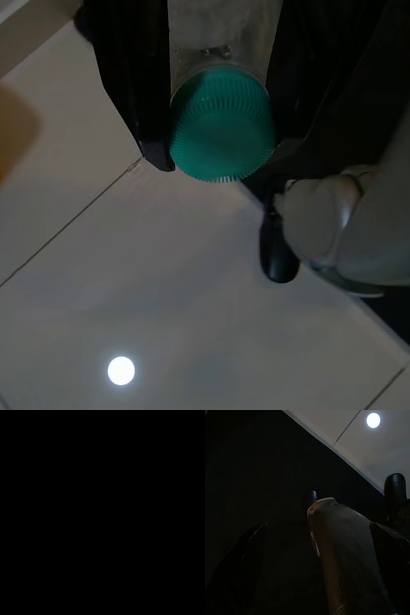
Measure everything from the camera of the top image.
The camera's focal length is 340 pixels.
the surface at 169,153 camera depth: 8.6 centimetres
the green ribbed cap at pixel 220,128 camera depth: 8.0 centimetres
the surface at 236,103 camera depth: 7.7 centimetres
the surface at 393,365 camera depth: 52.9 centimetres
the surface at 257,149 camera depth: 8.4 centimetres
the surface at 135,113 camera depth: 7.3 centimetres
